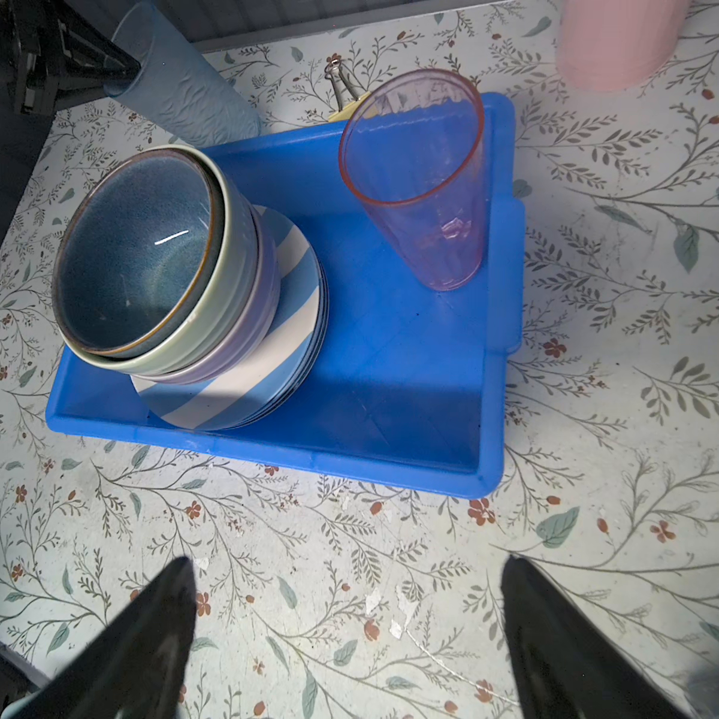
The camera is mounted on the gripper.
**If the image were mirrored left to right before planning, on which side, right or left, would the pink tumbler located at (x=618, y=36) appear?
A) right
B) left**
B)

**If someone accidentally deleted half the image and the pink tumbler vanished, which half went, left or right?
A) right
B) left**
A)

